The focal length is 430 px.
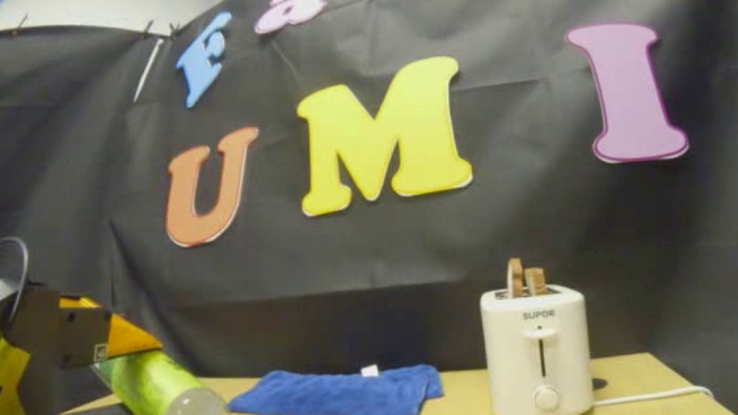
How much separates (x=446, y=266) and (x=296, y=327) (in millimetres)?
356

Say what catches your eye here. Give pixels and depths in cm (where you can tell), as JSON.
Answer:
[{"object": "tilted bottle", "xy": [168, 390]}, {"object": "white toaster", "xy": [539, 354], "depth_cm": 41.6}, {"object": "blue cloth", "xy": [338, 393], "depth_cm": 62.7}]

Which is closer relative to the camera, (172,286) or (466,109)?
(466,109)

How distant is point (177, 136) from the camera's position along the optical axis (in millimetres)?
1237

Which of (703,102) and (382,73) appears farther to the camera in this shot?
(382,73)

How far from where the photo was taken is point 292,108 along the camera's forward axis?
1.001 m

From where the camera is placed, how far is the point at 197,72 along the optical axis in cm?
131.1

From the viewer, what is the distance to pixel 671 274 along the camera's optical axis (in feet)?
1.857

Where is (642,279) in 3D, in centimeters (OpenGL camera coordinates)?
(44.0, -10.9, -59.0)

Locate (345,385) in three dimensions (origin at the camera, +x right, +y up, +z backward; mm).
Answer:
(-49, -329, -665)

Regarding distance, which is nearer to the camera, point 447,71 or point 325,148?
point 447,71

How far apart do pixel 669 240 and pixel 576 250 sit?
15.8 cm

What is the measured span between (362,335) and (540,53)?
2.288ft

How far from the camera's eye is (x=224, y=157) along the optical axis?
3.530 ft

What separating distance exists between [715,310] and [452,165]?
532mm

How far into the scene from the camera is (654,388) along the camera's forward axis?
0.434 m

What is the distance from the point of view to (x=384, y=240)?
31.67 inches

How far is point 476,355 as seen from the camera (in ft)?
2.293
